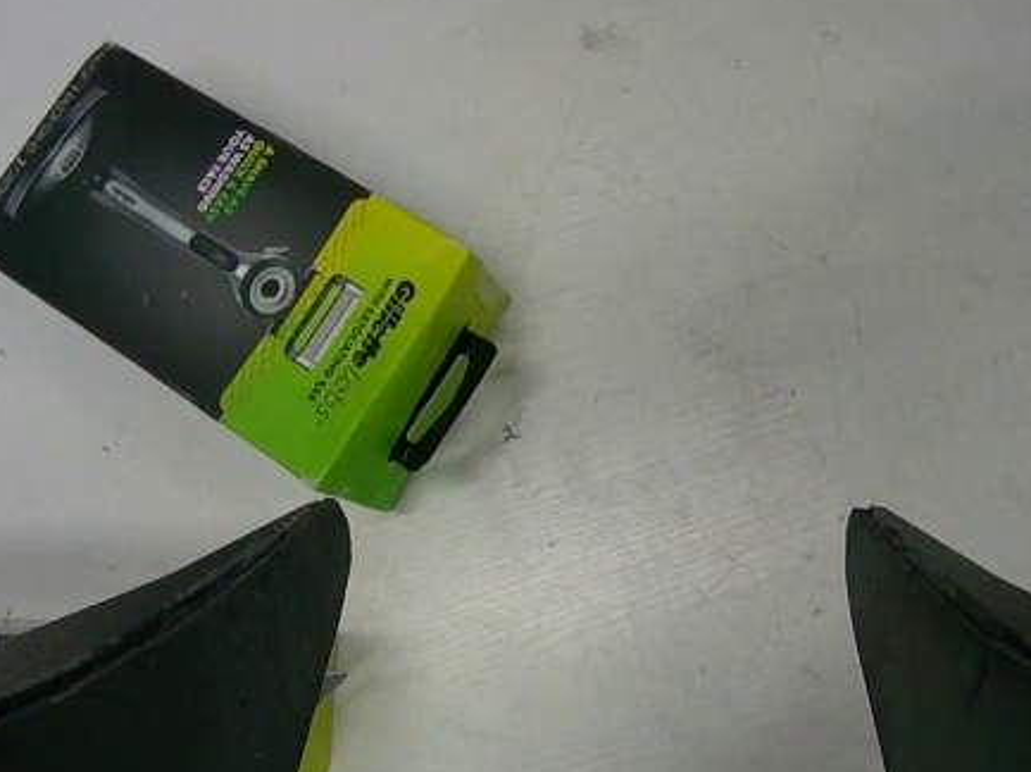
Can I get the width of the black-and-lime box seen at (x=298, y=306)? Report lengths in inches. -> 3.7
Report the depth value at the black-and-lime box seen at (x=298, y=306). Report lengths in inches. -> 12.8
